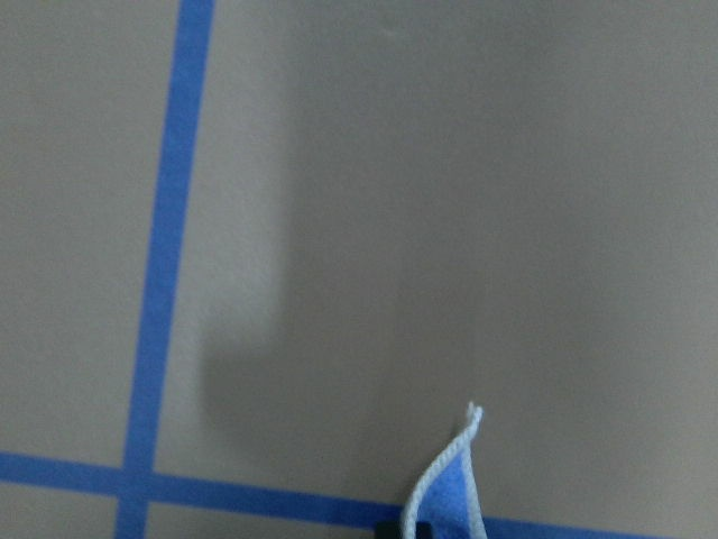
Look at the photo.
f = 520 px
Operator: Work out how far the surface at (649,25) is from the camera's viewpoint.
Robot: 6.6 inches.
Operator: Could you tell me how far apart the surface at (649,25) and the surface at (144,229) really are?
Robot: 6.8 inches.
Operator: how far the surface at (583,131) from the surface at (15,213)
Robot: 7.1 inches.
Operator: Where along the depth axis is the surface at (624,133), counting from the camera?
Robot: 6.7 inches.
